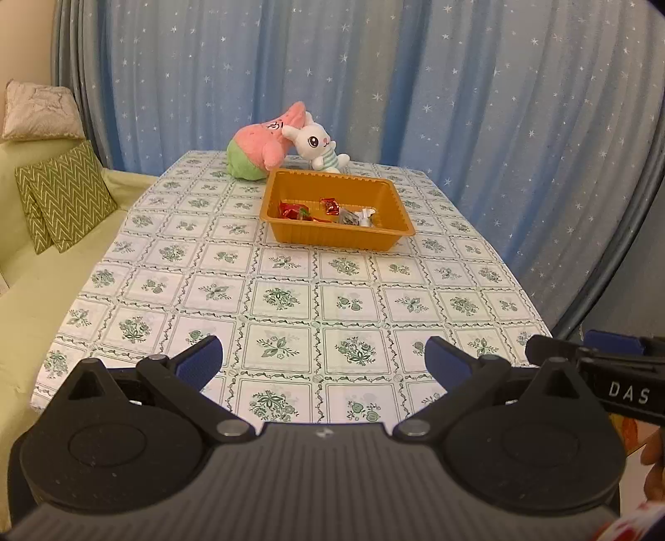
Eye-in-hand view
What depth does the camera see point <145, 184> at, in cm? Approximately 111.2 cm.
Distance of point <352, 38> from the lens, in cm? The depth is 81.0 cm.
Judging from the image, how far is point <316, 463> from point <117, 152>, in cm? It comes to 164.5 cm.
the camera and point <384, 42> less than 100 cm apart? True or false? True
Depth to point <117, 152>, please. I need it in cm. Point <117, 152> sits about 120.9 cm away.
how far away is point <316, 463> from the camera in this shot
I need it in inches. Close to 2.0 in.
